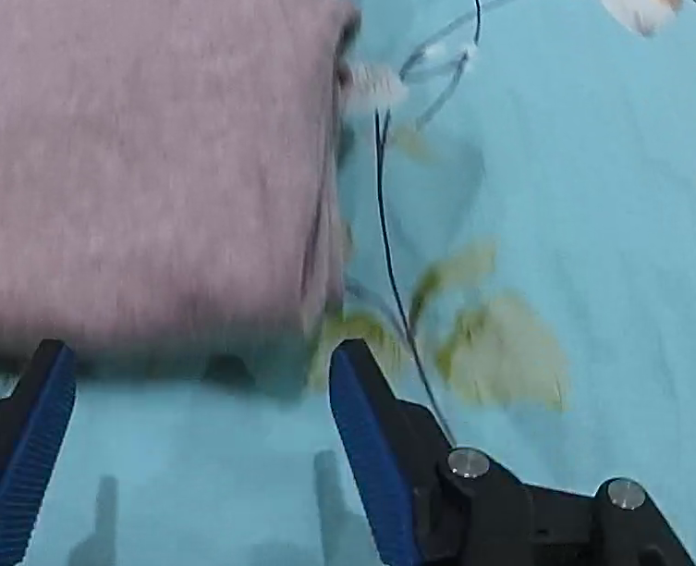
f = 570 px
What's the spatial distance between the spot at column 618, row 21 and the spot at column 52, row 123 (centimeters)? ~25.4 centimeters.
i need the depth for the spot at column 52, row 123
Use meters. ~0.189 meters.
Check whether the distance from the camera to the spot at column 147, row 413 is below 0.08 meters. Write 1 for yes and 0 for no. 0
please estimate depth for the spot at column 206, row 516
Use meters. ~0.153 meters.
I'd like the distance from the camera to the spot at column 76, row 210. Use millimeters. ~176 millimeters.
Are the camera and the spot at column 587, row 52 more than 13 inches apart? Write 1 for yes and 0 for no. 0
